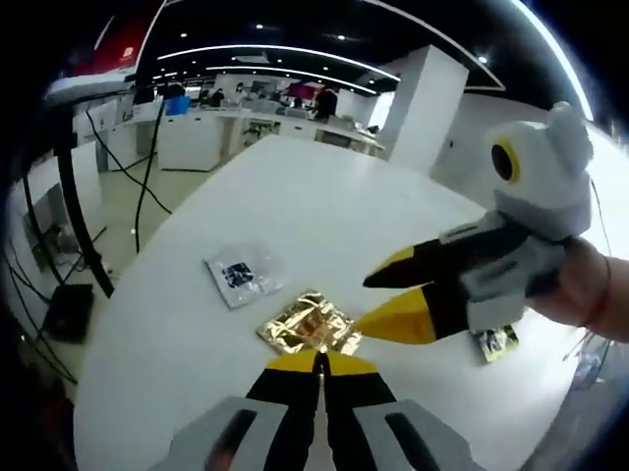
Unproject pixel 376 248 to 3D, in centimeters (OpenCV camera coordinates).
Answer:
(7.0, -0.7, 26.5)

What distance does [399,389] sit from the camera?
0.124 metres

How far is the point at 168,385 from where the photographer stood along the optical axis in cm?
8.4

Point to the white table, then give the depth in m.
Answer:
(314, 197), 0.341 m

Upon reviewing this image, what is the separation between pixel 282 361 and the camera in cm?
8.8

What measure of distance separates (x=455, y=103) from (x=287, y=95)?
10.913 ft

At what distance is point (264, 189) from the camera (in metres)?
0.321

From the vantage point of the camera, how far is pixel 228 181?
322 mm

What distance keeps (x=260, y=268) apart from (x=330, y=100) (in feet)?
13.570

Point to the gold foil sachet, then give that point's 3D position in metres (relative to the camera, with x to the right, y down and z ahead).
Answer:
(310, 325), at (-0.010, 0.055, 0.153)

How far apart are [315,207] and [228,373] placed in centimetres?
25.9

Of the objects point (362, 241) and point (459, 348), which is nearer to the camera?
point (459, 348)

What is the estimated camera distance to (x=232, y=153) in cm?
271.7

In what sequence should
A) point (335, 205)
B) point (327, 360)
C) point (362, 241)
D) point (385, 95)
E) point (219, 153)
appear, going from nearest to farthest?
point (327, 360), point (362, 241), point (335, 205), point (219, 153), point (385, 95)

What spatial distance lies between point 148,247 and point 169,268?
0.047 meters

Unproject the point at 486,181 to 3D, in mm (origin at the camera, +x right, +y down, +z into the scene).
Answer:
(2162, -977, 1998)

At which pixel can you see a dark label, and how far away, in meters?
[242, 275], 0.175 meters

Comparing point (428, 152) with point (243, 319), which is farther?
point (428, 152)

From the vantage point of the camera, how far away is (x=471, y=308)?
7.9 centimetres

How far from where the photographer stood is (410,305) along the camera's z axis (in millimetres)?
101
